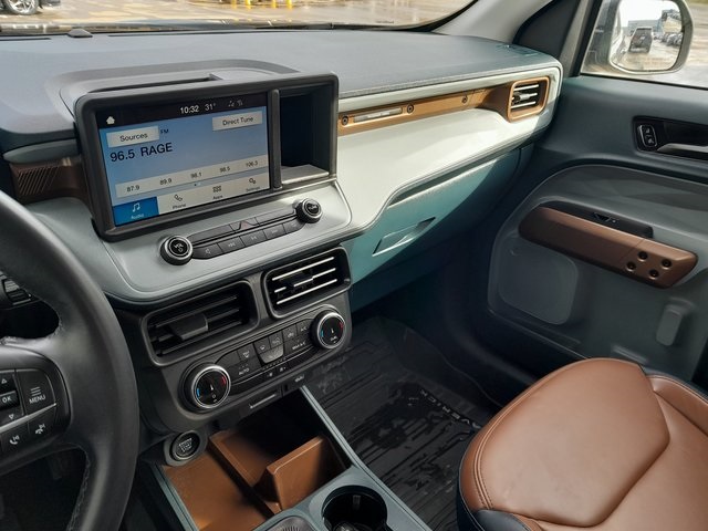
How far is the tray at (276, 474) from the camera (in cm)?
82.2
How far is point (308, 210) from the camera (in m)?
0.631
